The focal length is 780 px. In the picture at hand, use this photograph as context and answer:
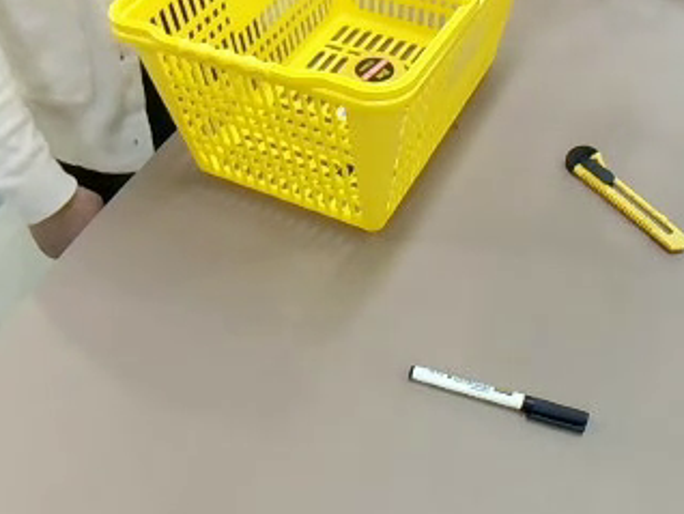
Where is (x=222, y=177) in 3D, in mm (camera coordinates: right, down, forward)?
(-110, -73, 706)

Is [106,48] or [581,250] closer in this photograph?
[581,250]

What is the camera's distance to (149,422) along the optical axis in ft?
1.854

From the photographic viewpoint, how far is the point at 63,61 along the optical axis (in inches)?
28.99

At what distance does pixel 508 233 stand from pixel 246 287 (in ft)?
0.747

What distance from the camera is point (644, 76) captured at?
792 millimetres

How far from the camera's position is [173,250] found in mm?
666

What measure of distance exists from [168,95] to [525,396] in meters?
0.370

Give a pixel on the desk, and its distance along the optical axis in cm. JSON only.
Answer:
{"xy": [280, 510], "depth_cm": 51.7}

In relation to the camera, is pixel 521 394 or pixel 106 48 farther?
pixel 106 48

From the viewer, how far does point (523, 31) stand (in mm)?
841

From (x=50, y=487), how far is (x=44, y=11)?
1.438 ft

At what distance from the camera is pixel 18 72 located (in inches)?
29.54

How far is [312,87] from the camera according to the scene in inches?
19.87

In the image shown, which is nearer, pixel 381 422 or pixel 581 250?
pixel 381 422

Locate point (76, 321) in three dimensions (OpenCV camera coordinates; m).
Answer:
(-0.223, 0.051, 0.626)

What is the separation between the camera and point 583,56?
31.93 inches

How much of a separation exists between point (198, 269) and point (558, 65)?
440mm
